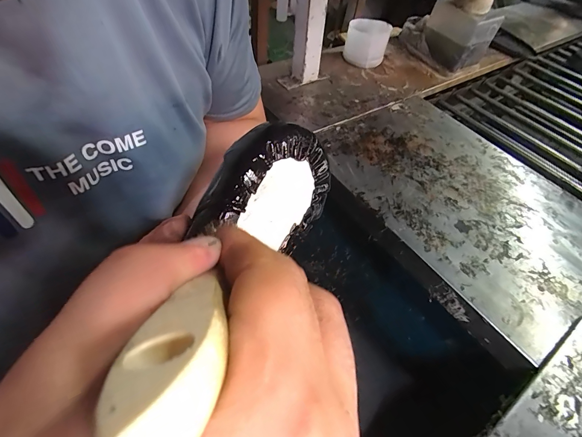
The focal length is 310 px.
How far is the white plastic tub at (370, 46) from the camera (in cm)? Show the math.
Opposite edges: (372, 19), (361, 68)
Physical size: about 11.1 cm
Size in the image = sqrt((372 - 361)^2 + (68 - 19)^2) = 50 px
Depth = focal length * physical size / size in the image = 310 * 11.1 / 50 = 68.8 cm
